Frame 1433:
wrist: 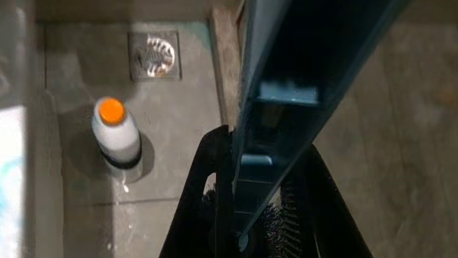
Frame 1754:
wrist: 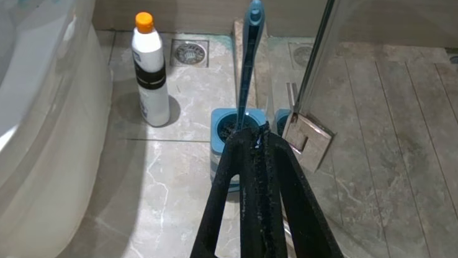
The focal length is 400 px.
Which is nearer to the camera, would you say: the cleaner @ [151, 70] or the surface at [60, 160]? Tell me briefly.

Closer: the surface at [60, 160]

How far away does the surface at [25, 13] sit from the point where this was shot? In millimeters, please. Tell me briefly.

510 mm from the camera.

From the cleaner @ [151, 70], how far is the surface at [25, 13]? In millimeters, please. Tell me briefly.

About 276 mm, straight-line.

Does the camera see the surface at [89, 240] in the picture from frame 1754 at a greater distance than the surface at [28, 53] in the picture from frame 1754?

Yes

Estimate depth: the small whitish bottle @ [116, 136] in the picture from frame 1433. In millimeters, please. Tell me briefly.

502 mm from the camera.

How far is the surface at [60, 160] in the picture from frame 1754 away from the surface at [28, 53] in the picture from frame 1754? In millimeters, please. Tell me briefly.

Around 206 mm, point to point.

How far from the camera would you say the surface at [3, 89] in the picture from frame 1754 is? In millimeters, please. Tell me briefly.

Around 430 mm.

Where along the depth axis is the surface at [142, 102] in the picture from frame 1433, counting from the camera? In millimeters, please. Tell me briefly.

Estimated at 742 mm.

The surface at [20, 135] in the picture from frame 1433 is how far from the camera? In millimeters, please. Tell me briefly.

Estimated at 314 mm.

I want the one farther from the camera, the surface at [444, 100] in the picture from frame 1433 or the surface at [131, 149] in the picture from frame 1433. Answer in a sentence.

The surface at [444, 100] in the picture from frame 1433 is the farther one.

